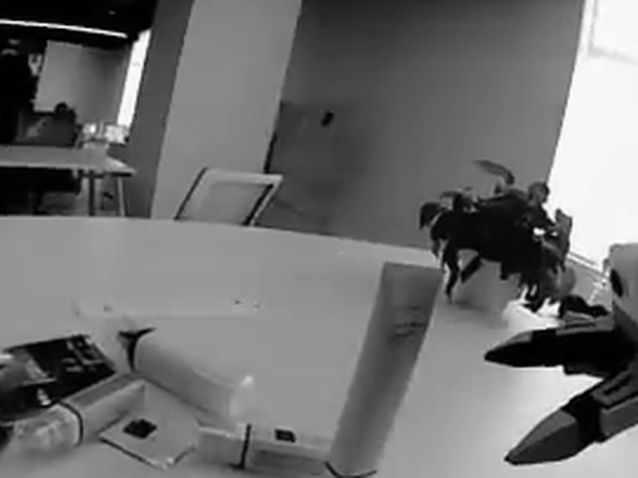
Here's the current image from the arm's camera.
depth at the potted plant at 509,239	102 centimeters
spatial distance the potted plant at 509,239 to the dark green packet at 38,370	92 centimeters
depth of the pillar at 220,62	289 centimeters
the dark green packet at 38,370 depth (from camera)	40 centimeters
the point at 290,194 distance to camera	402 centimeters
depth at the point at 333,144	373 centimeters
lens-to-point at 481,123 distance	286 centimeters
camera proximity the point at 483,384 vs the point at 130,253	The point at 483,384
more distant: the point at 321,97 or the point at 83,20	The point at 83,20
